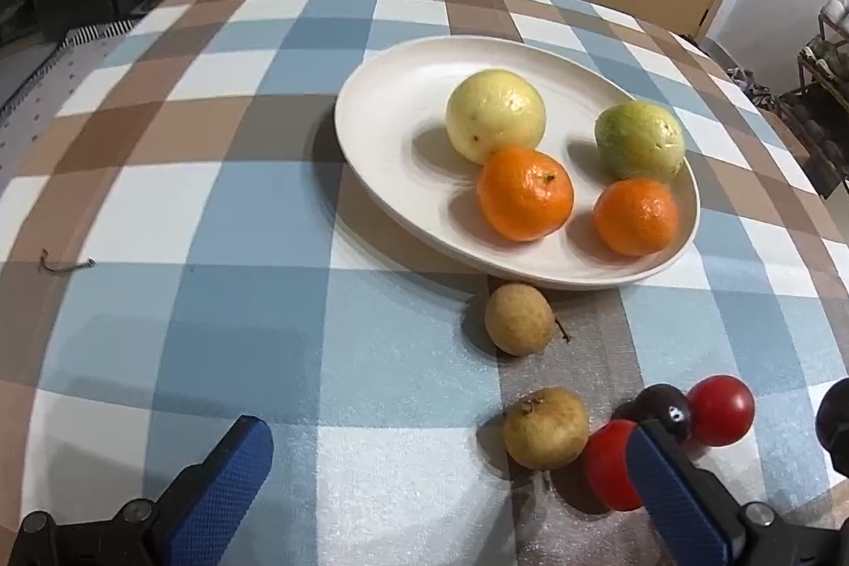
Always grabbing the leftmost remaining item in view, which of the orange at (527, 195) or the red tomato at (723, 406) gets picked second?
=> The red tomato.
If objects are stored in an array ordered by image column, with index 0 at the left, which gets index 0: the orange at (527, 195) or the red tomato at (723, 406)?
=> The orange.
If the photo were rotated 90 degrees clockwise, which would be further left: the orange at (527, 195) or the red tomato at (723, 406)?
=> The red tomato.
